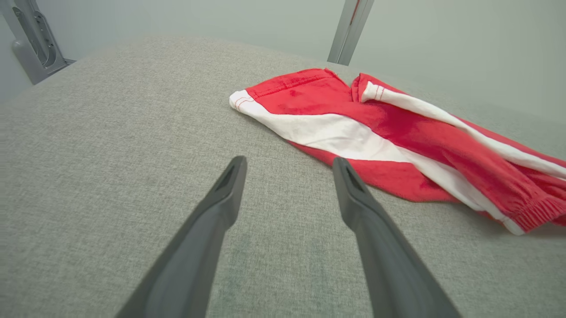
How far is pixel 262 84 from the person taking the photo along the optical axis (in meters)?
0.245

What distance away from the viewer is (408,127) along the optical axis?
20.1 cm

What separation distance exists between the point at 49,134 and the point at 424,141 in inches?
12.83

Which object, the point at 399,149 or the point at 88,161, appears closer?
the point at 88,161

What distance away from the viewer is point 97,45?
0.719 metres

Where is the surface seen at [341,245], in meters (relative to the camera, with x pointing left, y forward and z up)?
(-0.041, 0.152, -0.066)

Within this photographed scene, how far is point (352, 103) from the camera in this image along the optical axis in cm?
20.8

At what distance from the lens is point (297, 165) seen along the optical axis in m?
0.190

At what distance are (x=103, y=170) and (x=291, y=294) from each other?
16.1 centimetres

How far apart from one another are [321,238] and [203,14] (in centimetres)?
72.8

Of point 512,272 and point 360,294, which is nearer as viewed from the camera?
point 360,294

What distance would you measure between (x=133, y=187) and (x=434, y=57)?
32.57 inches

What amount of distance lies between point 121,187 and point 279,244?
4.72 inches

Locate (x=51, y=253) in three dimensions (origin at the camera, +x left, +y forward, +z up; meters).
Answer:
(0.138, 0.120, -0.060)

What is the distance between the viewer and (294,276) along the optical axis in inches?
5.34

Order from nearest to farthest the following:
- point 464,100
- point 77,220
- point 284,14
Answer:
point 77,220 → point 464,100 → point 284,14

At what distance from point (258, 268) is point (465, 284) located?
149mm

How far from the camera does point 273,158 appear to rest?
0.191 meters

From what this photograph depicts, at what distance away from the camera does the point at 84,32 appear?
68.9cm

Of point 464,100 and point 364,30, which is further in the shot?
point 364,30

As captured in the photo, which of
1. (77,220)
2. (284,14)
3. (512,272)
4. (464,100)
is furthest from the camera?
(284,14)

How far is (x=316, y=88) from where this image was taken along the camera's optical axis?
0.832ft

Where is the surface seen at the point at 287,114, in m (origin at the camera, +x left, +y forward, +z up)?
(-0.004, 0.206, 0.036)
